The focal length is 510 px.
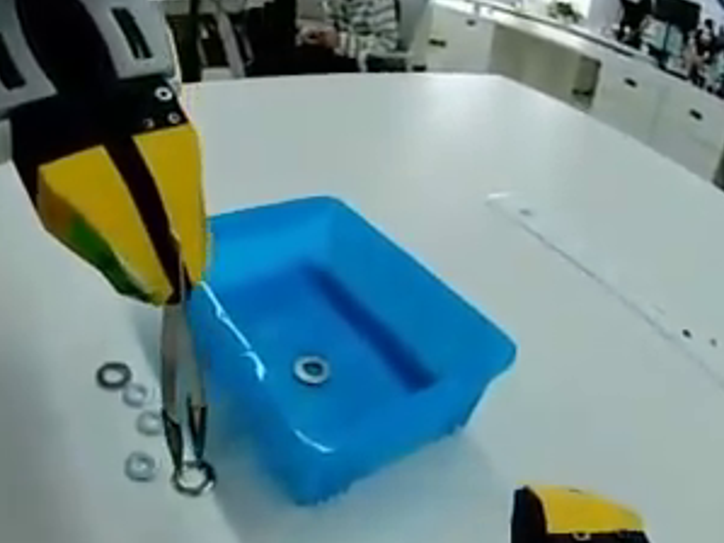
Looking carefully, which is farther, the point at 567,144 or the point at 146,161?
the point at 567,144

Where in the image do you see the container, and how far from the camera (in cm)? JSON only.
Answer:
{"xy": [422, 401], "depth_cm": 20.3}

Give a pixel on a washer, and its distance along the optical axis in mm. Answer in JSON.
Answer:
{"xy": [187, 478], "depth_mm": 205}

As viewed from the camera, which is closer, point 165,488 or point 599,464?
point 165,488

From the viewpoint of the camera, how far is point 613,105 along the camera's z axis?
90.85 inches

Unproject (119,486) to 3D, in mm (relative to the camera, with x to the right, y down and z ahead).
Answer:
(-102, 96, 192)

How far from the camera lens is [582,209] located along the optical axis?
1.770ft

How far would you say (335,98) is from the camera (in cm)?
72.4

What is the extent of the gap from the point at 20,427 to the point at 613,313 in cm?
41.2

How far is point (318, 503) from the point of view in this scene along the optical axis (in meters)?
0.210

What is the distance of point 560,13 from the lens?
14.762ft

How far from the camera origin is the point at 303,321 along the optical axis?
306 millimetres

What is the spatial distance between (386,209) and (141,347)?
25.5 cm

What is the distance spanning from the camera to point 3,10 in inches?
4.65

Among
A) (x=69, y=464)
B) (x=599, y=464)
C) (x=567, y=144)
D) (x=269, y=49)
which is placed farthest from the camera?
(x=269, y=49)

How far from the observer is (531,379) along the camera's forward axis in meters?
0.302

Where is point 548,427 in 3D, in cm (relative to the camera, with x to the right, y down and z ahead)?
(11.0, 8.7, 27.1)

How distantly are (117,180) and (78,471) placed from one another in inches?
5.76

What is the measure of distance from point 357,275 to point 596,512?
0.798 feet
